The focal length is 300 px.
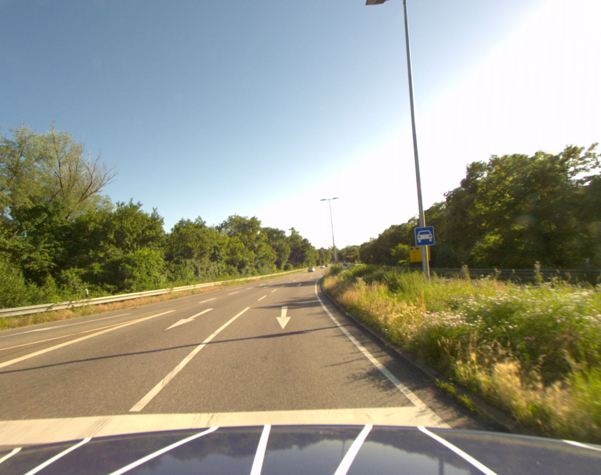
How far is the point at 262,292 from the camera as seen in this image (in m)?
22.4

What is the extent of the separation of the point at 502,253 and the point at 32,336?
32.6m

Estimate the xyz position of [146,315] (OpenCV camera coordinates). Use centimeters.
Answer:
(-677, 338, 1207)

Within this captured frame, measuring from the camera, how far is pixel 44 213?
25.2 metres

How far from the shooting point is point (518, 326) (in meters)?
5.09

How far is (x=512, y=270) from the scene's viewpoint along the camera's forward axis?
899 inches

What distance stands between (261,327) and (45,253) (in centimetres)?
2451

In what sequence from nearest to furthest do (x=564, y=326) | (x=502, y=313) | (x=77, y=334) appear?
(x=564, y=326) < (x=502, y=313) < (x=77, y=334)

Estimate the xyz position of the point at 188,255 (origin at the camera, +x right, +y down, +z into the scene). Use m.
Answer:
(-12.87, 2.00, 32.76)

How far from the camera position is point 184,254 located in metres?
32.7

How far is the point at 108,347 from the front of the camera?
6.39 metres

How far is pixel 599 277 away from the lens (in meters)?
16.8

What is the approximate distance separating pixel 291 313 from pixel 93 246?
83.9ft

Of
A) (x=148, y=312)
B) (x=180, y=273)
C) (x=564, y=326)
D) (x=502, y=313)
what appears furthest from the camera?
(x=180, y=273)

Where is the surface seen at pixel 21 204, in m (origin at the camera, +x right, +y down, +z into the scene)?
(-27.11, -3.26, 26.73)

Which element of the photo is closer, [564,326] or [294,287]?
[564,326]

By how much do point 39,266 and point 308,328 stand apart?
990 inches

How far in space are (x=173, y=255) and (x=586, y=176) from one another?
35.6 meters

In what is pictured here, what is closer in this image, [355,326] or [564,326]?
[564,326]

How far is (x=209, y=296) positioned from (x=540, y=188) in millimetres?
23866

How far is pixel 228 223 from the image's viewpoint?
2526 inches

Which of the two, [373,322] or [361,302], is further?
[361,302]

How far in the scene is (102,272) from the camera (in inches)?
858
